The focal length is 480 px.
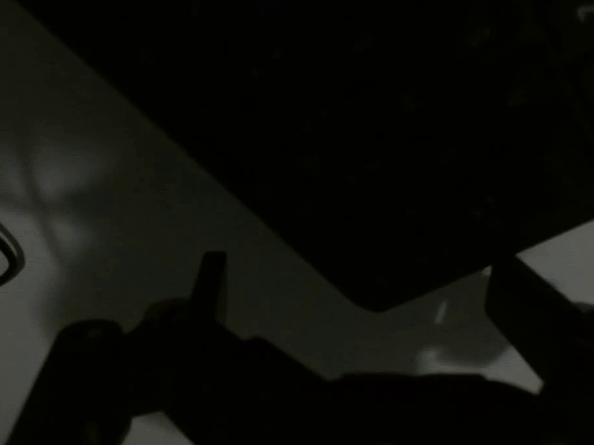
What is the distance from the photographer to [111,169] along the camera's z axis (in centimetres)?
15.8

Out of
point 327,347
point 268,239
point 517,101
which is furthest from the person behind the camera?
point 327,347

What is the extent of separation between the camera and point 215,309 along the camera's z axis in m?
0.127

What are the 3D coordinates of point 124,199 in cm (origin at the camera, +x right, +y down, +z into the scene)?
(-6.2, -0.8, 16.8)

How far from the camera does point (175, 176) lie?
0.522ft

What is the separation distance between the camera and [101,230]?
0.180m

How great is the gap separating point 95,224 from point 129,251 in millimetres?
18

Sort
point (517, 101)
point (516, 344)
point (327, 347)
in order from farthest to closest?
1. point (327, 347)
2. point (516, 344)
3. point (517, 101)

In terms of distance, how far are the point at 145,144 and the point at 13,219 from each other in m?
0.074

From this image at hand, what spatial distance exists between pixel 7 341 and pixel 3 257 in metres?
0.078

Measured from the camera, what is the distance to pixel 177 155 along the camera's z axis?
6.01 inches

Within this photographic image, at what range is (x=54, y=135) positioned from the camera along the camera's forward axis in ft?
0.493

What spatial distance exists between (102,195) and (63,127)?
0.095 feet

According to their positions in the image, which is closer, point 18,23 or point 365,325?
point 18,23

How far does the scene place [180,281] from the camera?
199mm

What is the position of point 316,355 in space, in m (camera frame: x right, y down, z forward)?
(0.009, 0.064, 0.231)

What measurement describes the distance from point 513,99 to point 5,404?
34.6 centimetres

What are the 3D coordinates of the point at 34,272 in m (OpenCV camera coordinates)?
(-0.116, 0.022, 0.204)

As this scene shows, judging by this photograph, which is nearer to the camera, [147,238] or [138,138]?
[138,138]

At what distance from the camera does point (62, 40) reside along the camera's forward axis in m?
0.116

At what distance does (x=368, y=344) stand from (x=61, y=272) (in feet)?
0.458

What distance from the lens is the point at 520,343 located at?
5.70 inches

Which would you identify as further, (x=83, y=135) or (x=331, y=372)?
(x=331, y=372)
